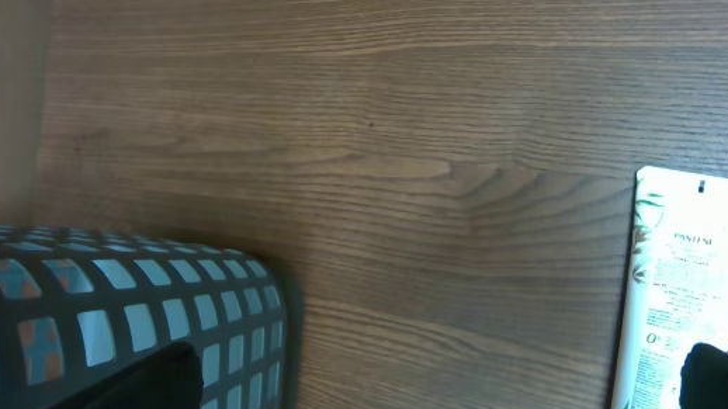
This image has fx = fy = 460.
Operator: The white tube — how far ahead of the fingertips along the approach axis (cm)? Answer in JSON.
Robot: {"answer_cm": 17.6}
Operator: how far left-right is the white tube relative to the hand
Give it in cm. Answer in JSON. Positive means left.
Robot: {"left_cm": -16.3}
